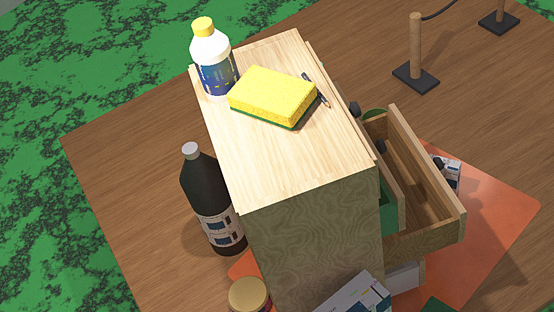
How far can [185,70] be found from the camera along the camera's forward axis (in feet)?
8.954

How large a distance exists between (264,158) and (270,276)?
0.194 m

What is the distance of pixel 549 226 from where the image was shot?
46.37 inches

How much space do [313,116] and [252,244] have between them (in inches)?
7.96

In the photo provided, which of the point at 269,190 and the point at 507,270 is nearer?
the point at 269,190

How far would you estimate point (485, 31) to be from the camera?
1570 millimetres

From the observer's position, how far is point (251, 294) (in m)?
1.159

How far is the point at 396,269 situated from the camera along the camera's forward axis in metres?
1.158

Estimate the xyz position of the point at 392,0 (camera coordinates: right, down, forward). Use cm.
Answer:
(33.9, -45.4, 172.3)

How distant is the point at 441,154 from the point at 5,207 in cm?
181.6

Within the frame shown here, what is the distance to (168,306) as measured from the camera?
1216 mm

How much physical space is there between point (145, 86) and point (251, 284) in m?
1.728

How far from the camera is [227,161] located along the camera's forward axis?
82.8 centimetres

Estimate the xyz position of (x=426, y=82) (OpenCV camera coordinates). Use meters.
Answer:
(0.373, -0.182, 1.468)

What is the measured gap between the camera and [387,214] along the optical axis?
91.5cm

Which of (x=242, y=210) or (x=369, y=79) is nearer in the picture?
(x=242, y=210)

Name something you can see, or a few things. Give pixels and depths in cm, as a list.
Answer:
- can (248, 295): 116.0 cm
- bottle (211, 201): 111.5 cm
- sponge (272, 97): 85.0 cm

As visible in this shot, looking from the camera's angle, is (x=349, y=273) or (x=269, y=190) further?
(x=349, y=273)
